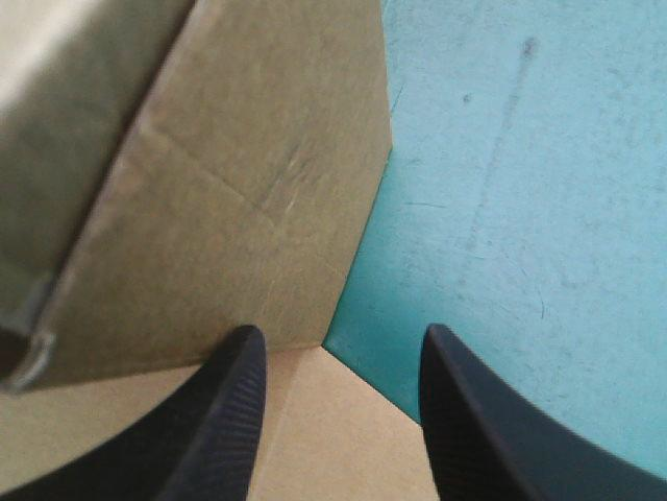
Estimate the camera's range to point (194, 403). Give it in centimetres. 8.5
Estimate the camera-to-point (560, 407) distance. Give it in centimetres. 22.3
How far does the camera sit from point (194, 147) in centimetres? 8.3
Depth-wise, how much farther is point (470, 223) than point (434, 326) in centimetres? 12.2
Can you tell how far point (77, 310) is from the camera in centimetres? 7.2
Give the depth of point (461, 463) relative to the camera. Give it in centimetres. 8.9
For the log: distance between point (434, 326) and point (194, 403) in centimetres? 5.6
